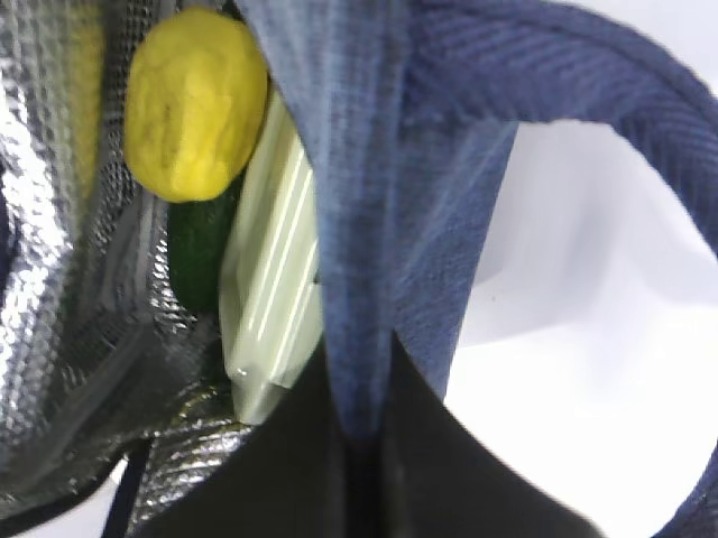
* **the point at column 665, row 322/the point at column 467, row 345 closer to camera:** point at column 665, row 322
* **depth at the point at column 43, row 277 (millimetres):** 164
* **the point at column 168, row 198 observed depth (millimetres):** 187
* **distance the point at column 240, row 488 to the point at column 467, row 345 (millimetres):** 178
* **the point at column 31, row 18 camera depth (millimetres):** 145
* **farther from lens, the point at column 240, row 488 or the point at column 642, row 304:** point at column 642, row 304
